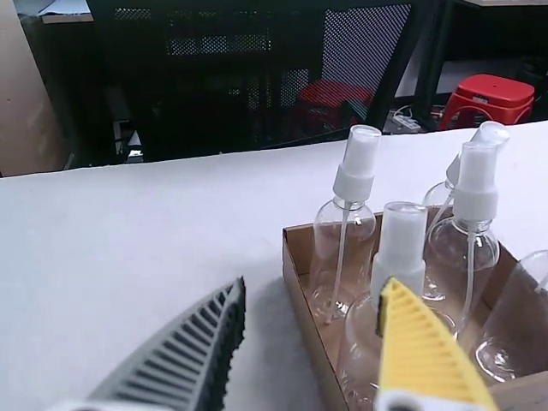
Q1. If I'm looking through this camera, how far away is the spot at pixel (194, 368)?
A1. Looks like 8.7 cm.

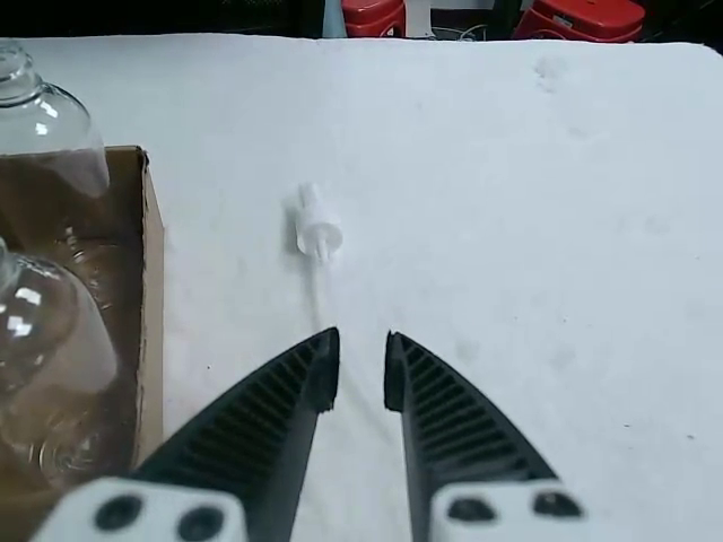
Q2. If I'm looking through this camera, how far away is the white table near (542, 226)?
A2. Looks like 31.6 cm.

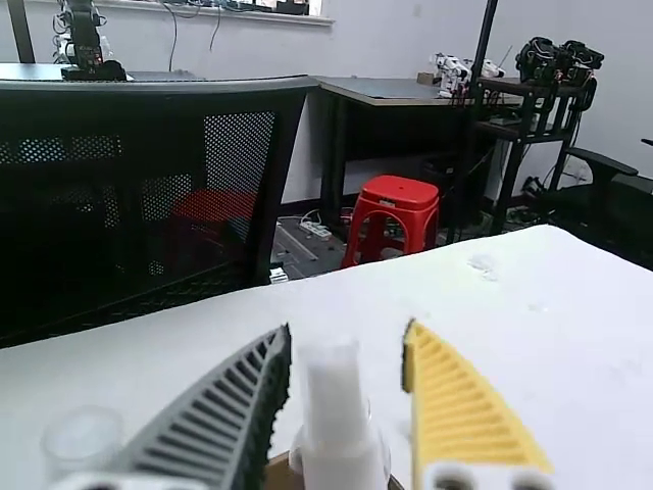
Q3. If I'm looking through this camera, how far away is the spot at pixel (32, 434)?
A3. Looks like 30.7 cm.

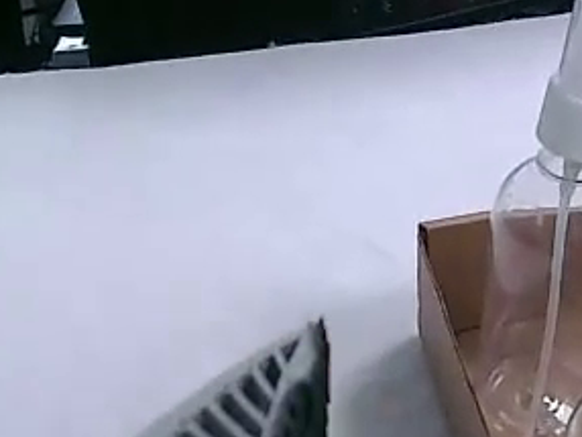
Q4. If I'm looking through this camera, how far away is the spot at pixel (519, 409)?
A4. Looks like 30.4 cm.

